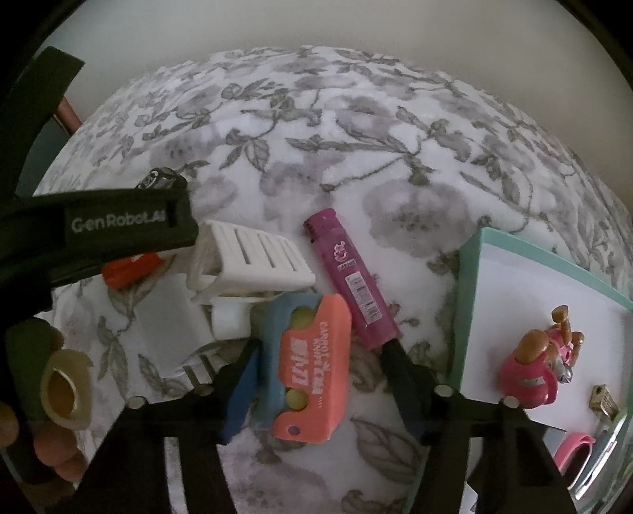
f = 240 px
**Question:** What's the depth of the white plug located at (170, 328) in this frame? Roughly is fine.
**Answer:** around 102mm

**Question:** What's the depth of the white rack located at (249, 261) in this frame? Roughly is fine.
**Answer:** around 89mm

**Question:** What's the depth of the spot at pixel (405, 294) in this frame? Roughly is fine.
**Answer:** around 129mm

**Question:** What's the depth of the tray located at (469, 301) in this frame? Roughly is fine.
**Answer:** around 102mm

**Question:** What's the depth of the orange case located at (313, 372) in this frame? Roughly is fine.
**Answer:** around 98mm

